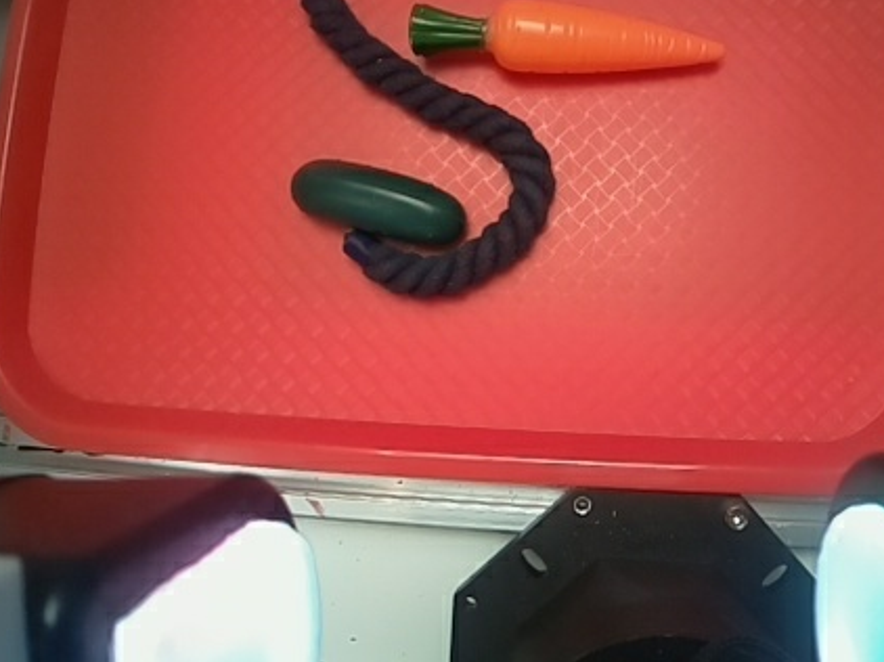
**Question:** How far would I have to move to get from the plastic pickle located at x=378, y=204 to the red tray located at x=786, y=342 in a straight line? Use cm.
**Answer:** 17 centimeters

**Question:** How far does the camera sit from the red tray located at x=786, y=342? Use cm.
**Answer:** 28 centimeters

**Question:** I'd like the real length of the plastic pickle located at x=378, y=204, please. Use cm.
**Answer:** 7 centimeters

